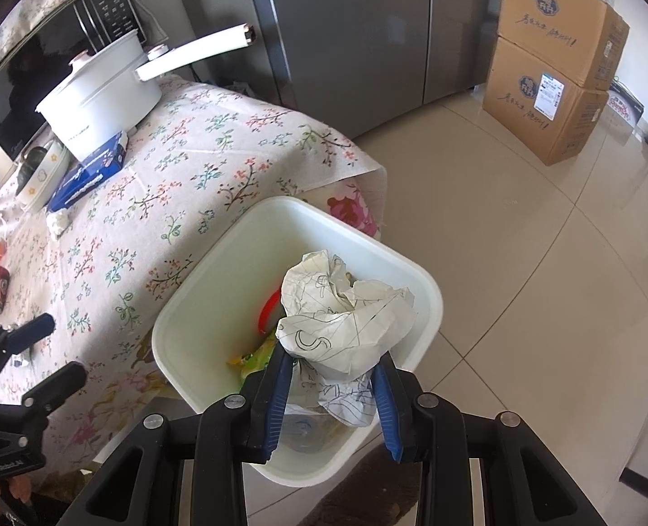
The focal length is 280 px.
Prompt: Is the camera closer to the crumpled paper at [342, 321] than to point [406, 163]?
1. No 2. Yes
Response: 2

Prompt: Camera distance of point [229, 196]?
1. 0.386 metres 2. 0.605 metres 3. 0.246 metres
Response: 3

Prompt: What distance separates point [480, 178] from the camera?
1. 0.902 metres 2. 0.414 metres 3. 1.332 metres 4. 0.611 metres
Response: 4

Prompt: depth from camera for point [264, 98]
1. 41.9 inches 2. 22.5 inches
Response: 2

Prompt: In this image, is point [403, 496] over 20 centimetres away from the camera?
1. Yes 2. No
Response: 1

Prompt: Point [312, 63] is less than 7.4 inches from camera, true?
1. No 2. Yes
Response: 1

